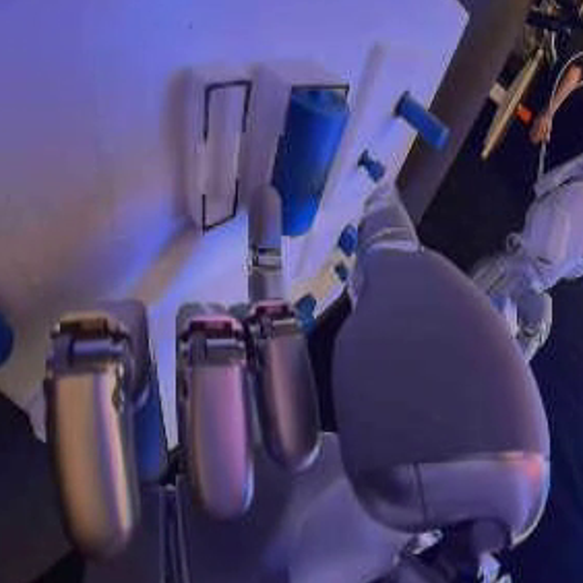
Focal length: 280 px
Relative to the camera, the surface at 151,220 sits at a depth of eleven centimetres.
In this image, the depth of the surface at 497,29 is roughly twenty-six centimetres.
Seen from the camera, the surface at 182,282 lies further off than the surface at 127,182 by about six centimetres.
The surface at 108,87 is at a depth of seven centimetres.
The camera sees the surface at 426,29 at a depth of sixteen centimetres.
A string stretched from the surface at 426,29 to the surface at 497,29 would measure twenty-six centimetres.
